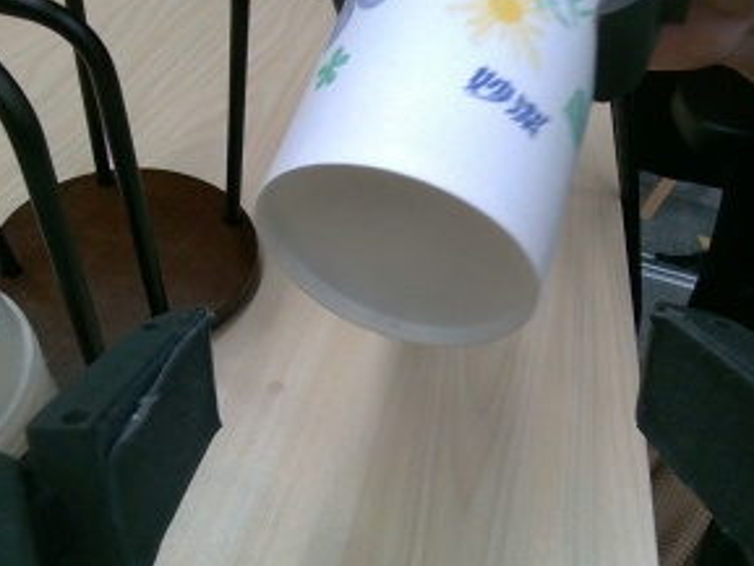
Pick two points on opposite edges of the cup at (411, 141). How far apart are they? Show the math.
True size ~ 5.0 cm
Edges: (295, 113), (569, 180)
Size in pixels = sqrt((569 - 295)**2 + (180 - 113)**2) = 282 px
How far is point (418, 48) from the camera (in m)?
0.09
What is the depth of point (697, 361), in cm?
8.0
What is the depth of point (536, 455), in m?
0.22
